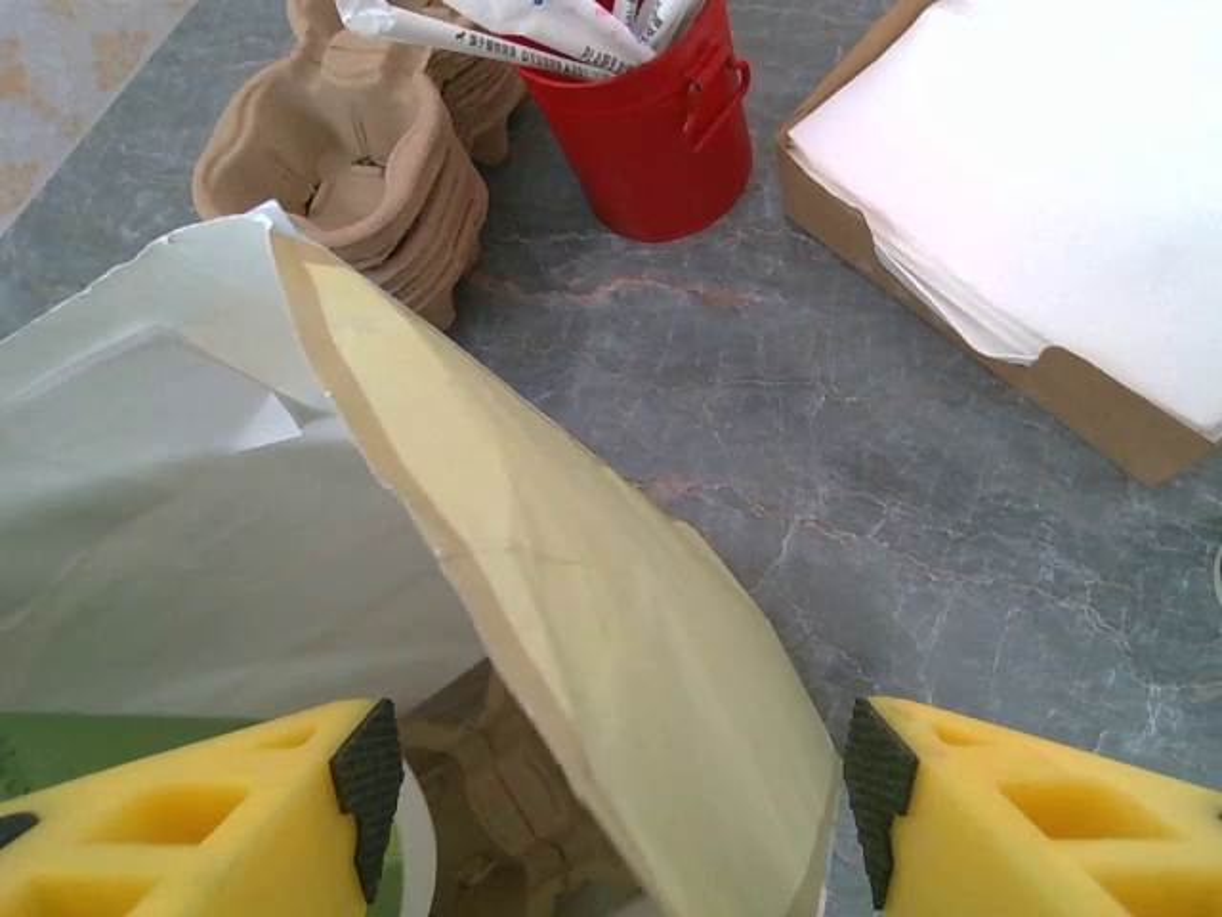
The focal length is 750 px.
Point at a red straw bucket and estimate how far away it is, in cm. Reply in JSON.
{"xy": [655, 142], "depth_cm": 31.8}
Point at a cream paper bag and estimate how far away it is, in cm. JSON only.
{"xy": [239, 444], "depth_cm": 15.1}
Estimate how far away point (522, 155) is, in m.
0.435
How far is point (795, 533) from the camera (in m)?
0.330
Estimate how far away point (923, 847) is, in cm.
7.3
